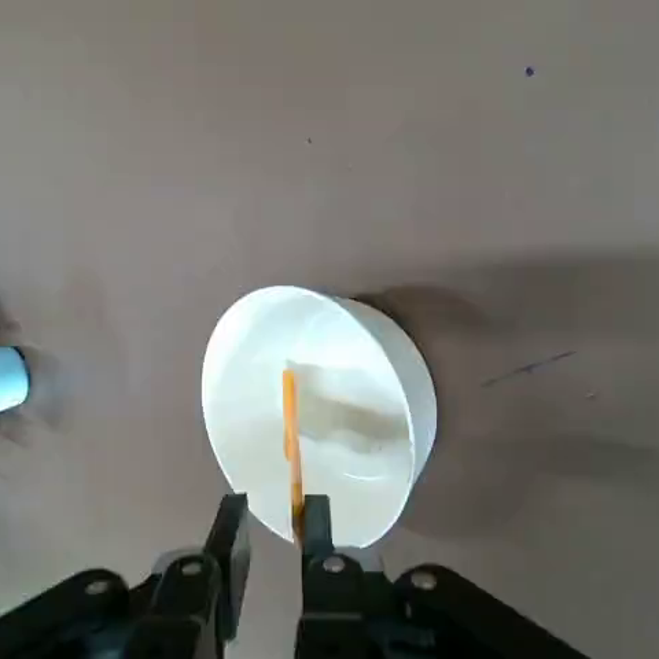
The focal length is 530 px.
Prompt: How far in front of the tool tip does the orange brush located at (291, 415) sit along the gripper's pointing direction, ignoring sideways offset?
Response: Projected onto the approach axis, the distance from the fingertips to the orange brush located at (291, 415) comes to 9.0 centimeters.

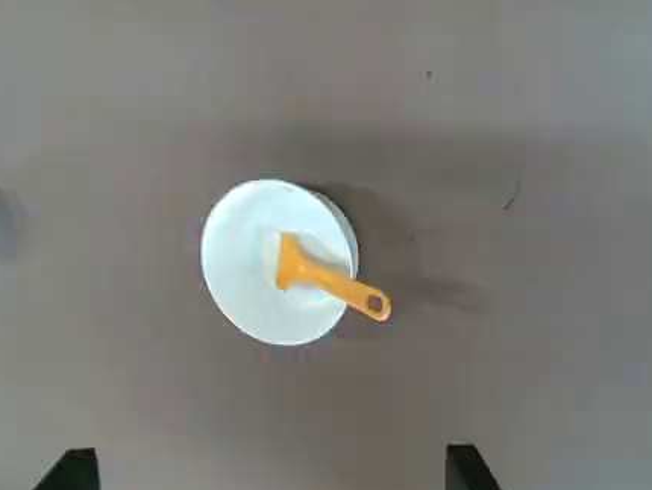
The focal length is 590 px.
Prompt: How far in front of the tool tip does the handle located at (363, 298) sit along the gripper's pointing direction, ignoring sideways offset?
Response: Projected onto the approach axis, the distance from the fingertips to the handle located at (363, 298) comes to 22.2 centimeters.

